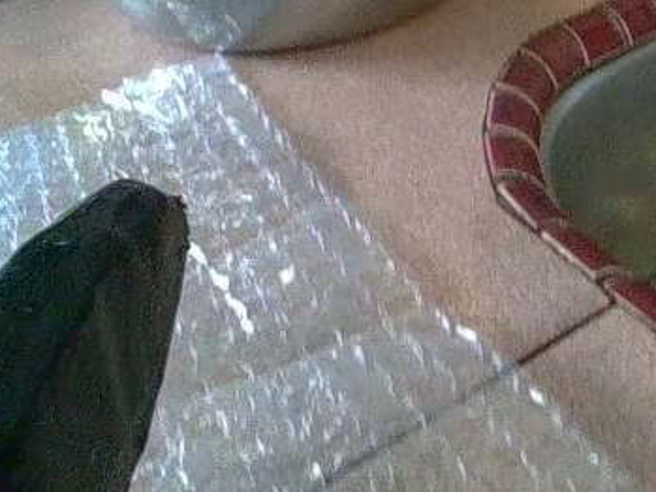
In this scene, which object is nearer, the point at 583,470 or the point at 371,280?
the point at 583,470

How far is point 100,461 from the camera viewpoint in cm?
7.5

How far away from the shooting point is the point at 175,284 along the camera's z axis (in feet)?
0.318

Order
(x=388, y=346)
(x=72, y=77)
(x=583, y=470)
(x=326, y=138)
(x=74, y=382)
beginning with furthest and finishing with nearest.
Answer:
(x=72, y=77), (x=326, y=138), (x=388, y=346), (x=583, y=470), (x=74, y=382)

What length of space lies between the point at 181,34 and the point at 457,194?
0.138m

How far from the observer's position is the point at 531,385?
0.147 meters

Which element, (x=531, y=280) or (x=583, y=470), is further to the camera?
(x=531, y=280)

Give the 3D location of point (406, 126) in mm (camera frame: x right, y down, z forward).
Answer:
(24, -35, 219)

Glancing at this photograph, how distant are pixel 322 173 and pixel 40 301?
14.3cm

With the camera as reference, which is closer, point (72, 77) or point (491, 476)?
point (491, 476)

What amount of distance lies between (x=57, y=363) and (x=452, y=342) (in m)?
0.105

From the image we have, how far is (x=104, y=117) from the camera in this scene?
0.257 metres

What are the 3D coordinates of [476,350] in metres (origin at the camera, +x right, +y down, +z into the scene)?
(0.031, 0.021, 0.155)

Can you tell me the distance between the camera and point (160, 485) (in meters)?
0.147

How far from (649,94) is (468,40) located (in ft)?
0.235

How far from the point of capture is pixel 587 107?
0.809ft

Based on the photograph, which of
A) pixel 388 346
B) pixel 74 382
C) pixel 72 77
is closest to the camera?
pixel 74 382

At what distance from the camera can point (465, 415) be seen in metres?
0.145

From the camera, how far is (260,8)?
0.246m

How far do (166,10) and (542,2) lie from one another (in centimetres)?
13.6

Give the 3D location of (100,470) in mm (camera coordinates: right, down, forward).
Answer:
(-21, 21, 75)

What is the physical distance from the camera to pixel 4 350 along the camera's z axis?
66mm

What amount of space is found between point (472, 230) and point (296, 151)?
0.063 m
